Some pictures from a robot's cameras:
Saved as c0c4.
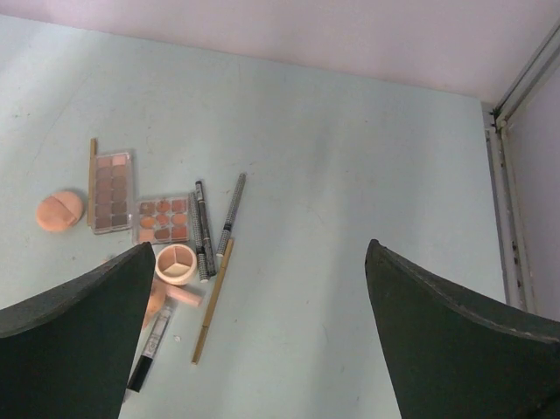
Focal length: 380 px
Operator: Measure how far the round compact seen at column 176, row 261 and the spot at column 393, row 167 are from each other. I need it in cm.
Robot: 34.1 centimeters
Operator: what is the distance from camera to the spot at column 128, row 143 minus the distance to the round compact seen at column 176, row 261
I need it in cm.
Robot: 11.3 centimeters
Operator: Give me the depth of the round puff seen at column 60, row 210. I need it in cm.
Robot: 47.1 centimeters
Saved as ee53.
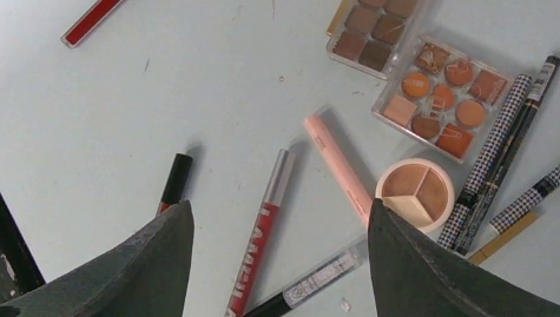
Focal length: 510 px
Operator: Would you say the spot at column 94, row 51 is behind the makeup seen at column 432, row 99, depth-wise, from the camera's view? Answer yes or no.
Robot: Yes
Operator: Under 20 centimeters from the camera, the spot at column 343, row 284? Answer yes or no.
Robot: No
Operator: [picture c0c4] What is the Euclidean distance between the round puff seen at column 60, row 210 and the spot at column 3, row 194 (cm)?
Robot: 9.8 centimeters
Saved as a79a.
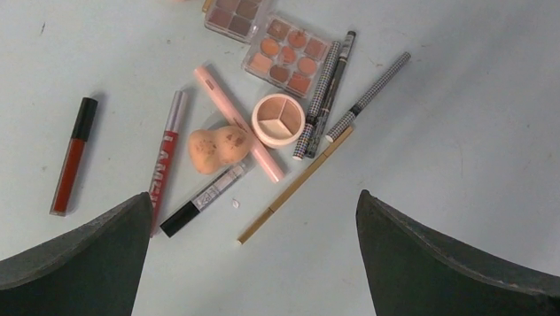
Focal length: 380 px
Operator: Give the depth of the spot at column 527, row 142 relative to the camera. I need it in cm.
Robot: 41.7 centimeters
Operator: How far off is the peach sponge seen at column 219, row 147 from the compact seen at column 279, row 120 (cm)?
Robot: 6.7 centimeters
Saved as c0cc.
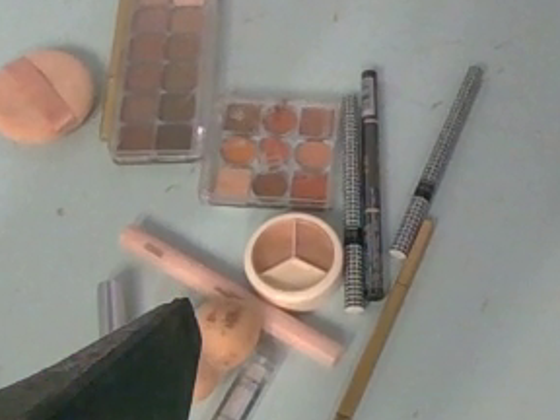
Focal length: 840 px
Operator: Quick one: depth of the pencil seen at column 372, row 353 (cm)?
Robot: 41.1 centimeters
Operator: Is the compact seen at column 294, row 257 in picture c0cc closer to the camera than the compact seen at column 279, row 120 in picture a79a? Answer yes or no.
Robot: No
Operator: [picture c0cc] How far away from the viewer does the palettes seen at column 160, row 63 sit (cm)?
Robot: 50.7 centimeters
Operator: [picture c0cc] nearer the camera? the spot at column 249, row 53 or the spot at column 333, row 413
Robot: The spot at column 333, row 413
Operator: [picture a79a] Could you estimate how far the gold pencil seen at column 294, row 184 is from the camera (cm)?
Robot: 35.3 centimeters
